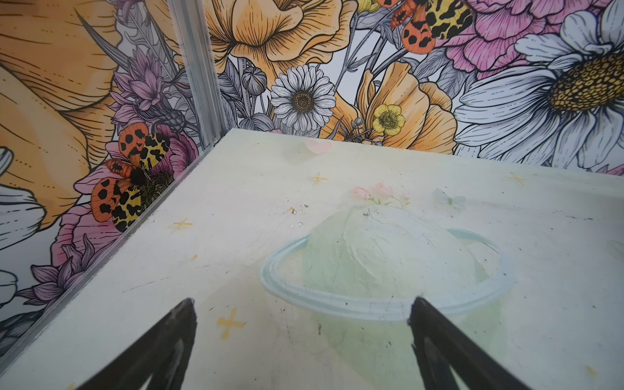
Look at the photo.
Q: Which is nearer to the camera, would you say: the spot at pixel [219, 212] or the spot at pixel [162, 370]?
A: the spot at pixel [162, 370]
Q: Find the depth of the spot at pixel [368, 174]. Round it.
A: about 36cm
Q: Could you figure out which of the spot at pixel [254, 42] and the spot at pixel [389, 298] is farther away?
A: the spot at pixel [254, 42]
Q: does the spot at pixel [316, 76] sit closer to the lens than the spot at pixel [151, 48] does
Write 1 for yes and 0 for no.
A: 0
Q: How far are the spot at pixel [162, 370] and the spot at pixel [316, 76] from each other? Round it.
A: about 42cm
